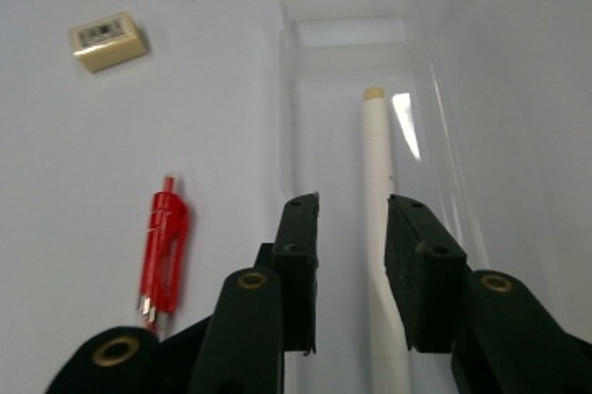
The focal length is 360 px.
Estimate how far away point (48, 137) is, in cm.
18.0
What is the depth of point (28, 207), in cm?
16.5
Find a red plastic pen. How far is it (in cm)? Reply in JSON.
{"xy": [165, 247], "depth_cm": 14.7}
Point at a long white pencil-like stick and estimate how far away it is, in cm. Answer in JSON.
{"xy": [377, 164], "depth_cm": 15.4}
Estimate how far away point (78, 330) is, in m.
0.143
